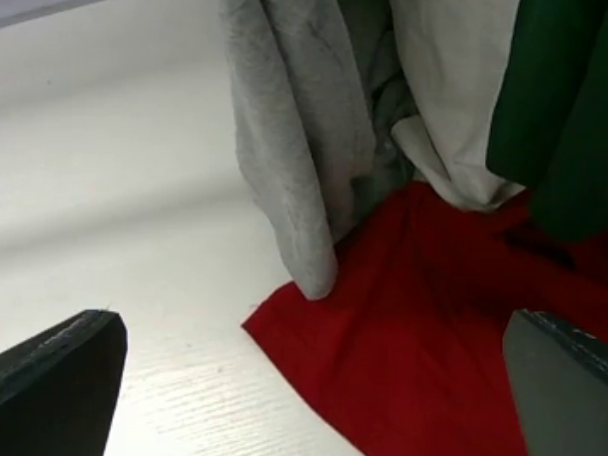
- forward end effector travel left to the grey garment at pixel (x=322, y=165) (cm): 17.4
